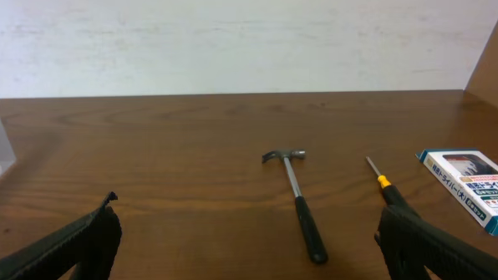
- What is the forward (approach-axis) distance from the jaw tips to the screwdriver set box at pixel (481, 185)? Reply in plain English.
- Approximately 19.6 cm.
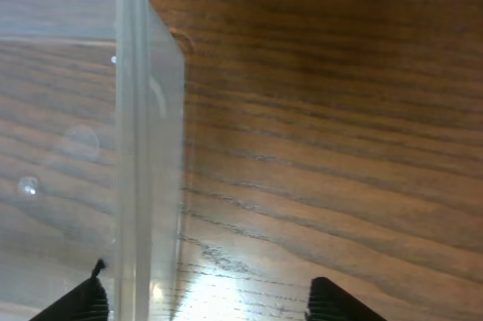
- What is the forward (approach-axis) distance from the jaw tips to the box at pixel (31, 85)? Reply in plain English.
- Approximately 11.1 cm.
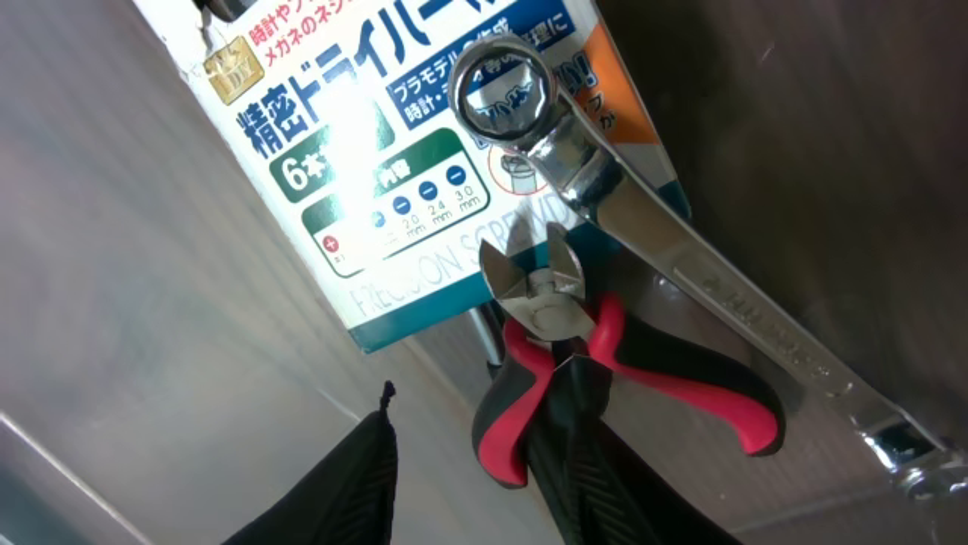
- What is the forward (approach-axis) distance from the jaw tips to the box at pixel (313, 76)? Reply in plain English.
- Approximately 2.2 cm.
